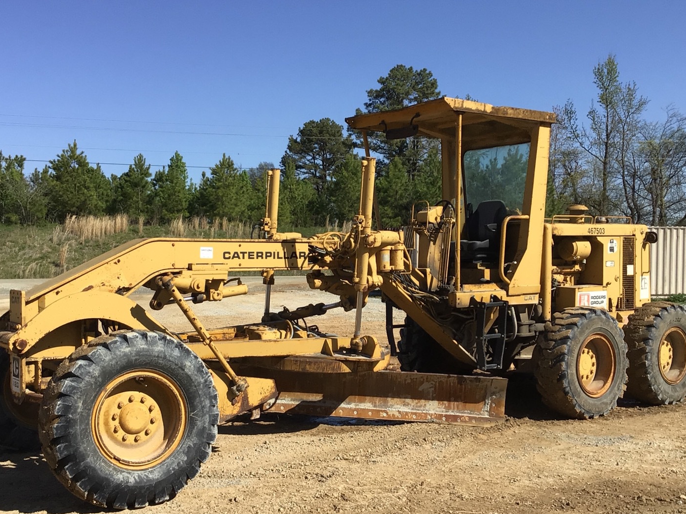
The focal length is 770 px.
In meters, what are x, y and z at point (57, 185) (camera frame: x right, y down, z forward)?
(-14.45, -3.61, 38.93)

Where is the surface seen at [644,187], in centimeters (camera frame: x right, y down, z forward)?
(1352, -310, 3470)

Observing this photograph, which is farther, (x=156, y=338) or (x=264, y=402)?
(x=264, y=402)

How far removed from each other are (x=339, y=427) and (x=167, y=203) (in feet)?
115

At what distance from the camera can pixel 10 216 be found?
3981 cm

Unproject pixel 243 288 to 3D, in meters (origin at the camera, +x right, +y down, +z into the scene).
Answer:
(-0.81, 0.26, 6.27)

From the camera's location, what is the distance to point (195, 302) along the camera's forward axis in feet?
20.1

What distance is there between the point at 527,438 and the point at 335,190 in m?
35.7

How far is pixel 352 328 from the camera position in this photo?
47.1 feet

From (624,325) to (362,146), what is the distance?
353 cm

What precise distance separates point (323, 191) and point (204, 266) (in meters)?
46.6

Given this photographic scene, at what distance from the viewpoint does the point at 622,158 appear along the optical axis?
34125 millimetres

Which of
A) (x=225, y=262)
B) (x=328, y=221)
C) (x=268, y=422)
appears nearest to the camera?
(x=225, y=262)

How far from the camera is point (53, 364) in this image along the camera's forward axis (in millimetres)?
5388

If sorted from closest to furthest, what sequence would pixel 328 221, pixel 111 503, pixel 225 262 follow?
1. pixel 111 503
2. pixel 225 262
3. pixel 328 221

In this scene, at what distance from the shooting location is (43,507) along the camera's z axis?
4970mm

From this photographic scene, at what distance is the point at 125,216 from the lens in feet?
123

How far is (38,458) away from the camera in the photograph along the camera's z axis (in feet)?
19.8

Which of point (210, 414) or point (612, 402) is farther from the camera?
point (612, 402)

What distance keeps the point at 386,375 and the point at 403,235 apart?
148cm

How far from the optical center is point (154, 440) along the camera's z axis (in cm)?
518

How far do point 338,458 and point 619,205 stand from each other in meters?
31.4

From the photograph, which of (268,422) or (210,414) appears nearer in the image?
(210,414)
